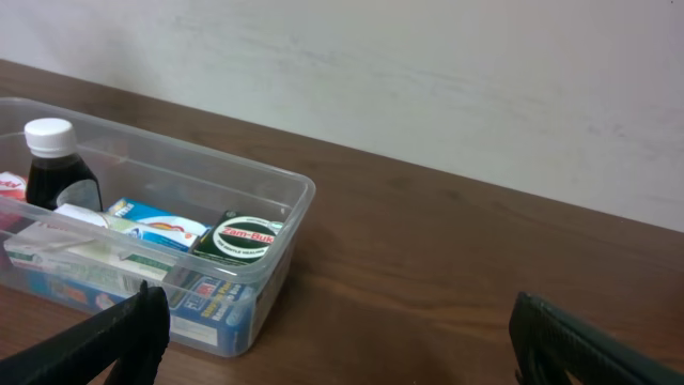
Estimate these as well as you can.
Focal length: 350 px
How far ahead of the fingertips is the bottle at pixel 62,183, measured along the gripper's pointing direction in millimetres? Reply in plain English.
The bottle at pixel 62,183: 195 mm.

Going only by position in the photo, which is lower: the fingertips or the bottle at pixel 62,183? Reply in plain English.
In the photo, the fingertips appear lower than the bottle at pixel 62,183.

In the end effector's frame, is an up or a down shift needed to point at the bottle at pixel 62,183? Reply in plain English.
For pointing at the bottle at pixel 62,183, the required vertical shift in the end effector's frame is down.

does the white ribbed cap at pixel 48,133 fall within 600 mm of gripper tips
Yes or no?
yes

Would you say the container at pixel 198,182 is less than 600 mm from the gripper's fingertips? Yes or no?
yes

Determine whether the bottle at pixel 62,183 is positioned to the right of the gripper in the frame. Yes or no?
no

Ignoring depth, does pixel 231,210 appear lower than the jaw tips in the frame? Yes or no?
No.

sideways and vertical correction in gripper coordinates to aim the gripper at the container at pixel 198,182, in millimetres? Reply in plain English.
Move 140 mm to the left and 63 mm down.

